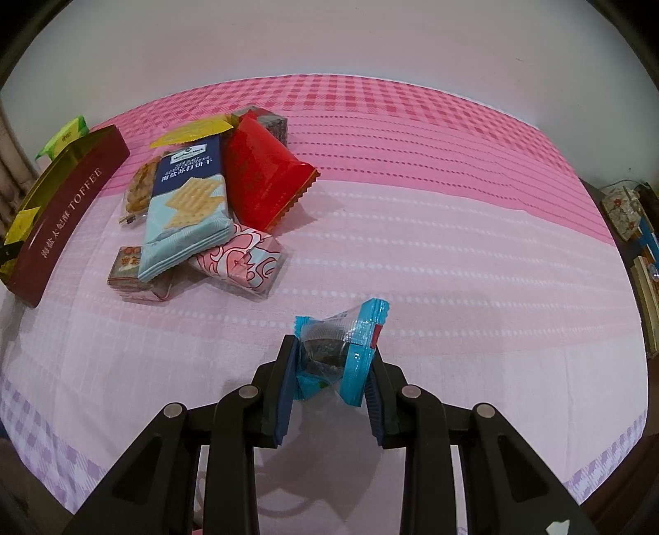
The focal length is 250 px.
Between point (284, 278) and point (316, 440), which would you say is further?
point (284, 278)

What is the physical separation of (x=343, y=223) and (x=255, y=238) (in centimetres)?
6.3

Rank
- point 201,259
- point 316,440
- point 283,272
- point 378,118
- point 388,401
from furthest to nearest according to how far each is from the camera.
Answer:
point 378,118 > point 283,272 > point 201,259 > point 316,440 > point 388,401

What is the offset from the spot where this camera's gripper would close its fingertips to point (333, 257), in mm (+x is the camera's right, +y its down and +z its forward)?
(2, -50, 25)

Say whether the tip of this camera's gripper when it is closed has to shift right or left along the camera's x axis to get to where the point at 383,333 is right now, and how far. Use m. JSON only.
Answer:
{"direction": "right", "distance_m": 0.029}

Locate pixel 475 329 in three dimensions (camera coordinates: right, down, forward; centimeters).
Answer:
(8.9, 3.0, 13.3)

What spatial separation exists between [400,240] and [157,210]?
155mm

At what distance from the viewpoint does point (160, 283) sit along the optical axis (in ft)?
0.418

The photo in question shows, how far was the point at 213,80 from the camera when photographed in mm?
322

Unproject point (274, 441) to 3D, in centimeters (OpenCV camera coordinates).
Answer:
(-1.6, 4.8, 6.3)

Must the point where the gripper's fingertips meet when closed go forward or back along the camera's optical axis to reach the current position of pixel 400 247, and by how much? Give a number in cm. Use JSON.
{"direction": "forward", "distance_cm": 3.0}

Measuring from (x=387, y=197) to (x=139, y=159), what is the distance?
28.7 centimetres

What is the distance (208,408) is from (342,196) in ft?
0.522

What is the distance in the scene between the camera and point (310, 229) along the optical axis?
0.164 meters

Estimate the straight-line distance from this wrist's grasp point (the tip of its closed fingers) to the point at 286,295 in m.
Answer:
0.039

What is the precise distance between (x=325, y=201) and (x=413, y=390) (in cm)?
14.0

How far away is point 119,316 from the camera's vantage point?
0.130m

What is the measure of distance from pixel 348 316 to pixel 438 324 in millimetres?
65

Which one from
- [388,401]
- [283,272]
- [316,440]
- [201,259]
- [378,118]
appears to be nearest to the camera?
[388,401]

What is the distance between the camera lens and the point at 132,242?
15.9 centimetres

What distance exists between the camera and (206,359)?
0.401ft

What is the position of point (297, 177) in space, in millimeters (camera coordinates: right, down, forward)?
(-18, -58, 136)

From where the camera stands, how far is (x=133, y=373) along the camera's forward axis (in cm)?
11.4

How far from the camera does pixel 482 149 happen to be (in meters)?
0.231

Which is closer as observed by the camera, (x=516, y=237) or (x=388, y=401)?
(x=388, y=401)

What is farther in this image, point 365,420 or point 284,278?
point 284,278

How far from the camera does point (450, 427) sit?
0.063m
